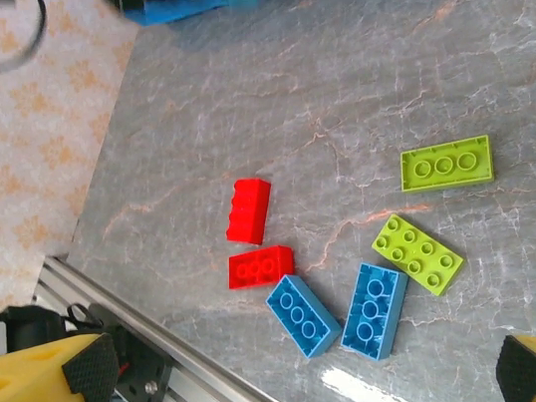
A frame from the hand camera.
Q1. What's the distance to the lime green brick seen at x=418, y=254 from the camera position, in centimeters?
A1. The camera is 28.2 centimeters from the lime green brick seen at x=418, y=254.

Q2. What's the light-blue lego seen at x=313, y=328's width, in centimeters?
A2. My estimate is 3.6 centimeters.

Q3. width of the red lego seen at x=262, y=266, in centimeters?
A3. 3.2 centimeters wide.

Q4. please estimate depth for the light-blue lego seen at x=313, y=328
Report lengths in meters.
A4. 0.318 meters from the camera.

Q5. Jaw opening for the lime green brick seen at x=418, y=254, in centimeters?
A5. 3.1 centimeters wide.

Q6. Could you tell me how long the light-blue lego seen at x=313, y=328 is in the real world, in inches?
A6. That's around 2.7 inches.

